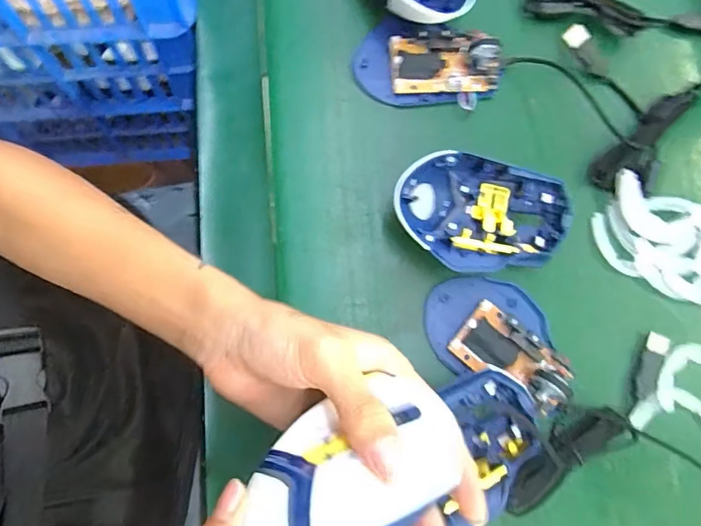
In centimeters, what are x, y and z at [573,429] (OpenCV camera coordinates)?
(14.5, 10.9, 34.4)

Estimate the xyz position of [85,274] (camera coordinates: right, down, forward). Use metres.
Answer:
(-0.161, 0.007, 0.295)

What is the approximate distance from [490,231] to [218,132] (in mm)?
208

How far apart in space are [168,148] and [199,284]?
1.335 feet

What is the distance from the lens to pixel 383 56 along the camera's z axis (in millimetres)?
388

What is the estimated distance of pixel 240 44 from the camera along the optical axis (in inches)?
15.08

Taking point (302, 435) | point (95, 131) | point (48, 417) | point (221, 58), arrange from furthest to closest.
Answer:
1. point (95, 131)
2. point (221, 58)
3. point (48, 417)
4. point (302, 435)

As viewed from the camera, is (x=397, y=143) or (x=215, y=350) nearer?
(x=215, y=350)

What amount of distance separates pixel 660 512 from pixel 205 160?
0.394 metres

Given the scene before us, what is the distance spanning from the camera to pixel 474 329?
13.82 inches

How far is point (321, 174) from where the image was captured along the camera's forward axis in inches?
14.51

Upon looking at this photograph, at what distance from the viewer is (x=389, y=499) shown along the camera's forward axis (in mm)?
206

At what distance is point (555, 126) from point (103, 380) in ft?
1.242

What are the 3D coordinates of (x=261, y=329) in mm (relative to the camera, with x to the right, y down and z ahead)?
(-43, 32, 241)

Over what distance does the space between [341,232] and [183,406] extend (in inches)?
7.34

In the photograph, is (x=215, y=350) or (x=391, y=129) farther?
(x=391, y=129)

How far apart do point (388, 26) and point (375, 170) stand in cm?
11.5

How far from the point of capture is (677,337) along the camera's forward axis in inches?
14.68

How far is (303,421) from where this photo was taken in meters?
0.239

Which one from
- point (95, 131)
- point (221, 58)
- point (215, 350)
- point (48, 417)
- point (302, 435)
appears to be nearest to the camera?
point (302, 435)

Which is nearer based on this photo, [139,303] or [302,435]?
[302,435]

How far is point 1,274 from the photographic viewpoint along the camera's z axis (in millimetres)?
345

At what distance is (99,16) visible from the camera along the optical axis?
1.251ft
